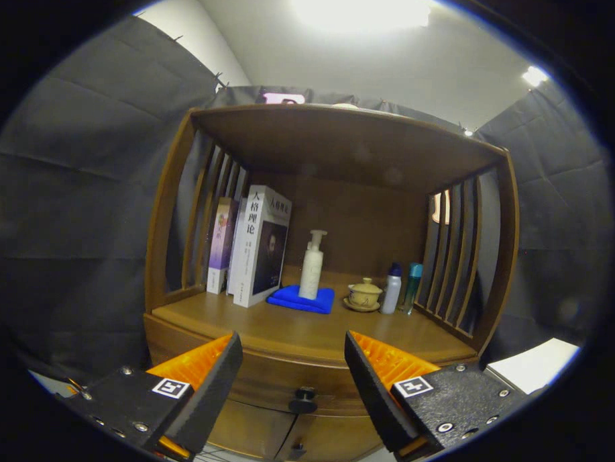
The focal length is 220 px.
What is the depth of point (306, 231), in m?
0.600
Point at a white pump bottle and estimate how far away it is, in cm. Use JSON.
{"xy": [310, 272], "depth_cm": 49.4}
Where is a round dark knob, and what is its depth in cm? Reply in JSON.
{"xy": [304, 392], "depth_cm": 22.9}
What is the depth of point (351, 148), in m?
0.359
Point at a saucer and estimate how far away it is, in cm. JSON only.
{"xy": [358, 308], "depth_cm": 45.2}
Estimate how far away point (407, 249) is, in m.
0.561
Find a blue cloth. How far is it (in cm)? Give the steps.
Position in the image: (284, 298)
Endpoints: (271, 294), (333, 302)
Apparent size = √((333 − 271)² + (302 − 294)²) = 63 px
Physical size ≈ 13.7 cm
Distance = focal length × physical size / apparent size = 220 × 13.7 / 63 = 47.8 cm
